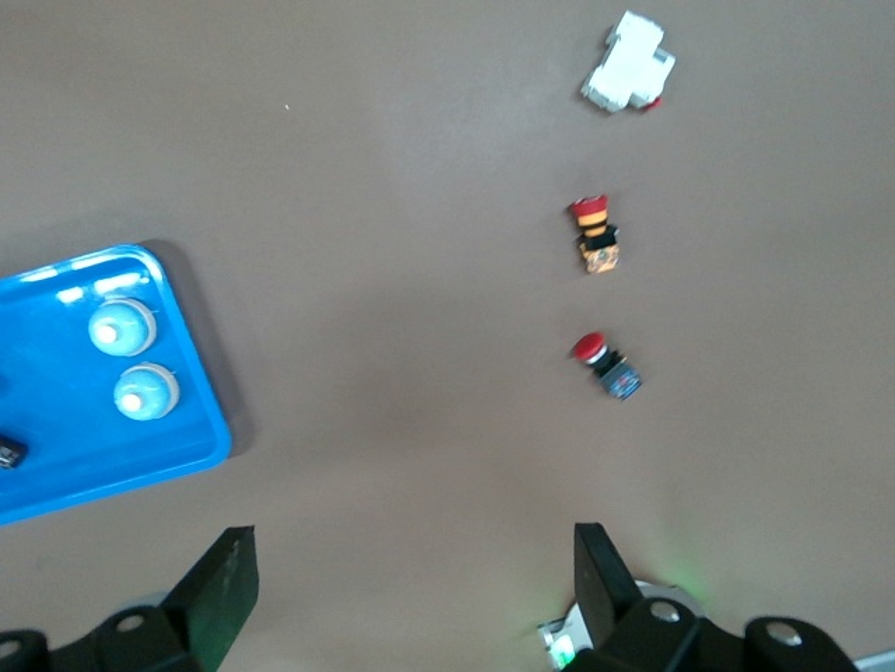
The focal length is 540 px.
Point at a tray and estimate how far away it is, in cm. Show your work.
Location: (88, 451)
Opposite edges: (55, 263), (118, 491)
Size in pixels = √((118 − 55)² + (491 − 263)²) = 237 px
True size ≈ 26.4 cm
Depth = focal length × true size / size in pixels = 540 × 26.4 / 237 = 60.2 cm
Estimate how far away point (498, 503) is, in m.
0.667
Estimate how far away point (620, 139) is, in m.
0.568
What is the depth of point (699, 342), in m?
0.622
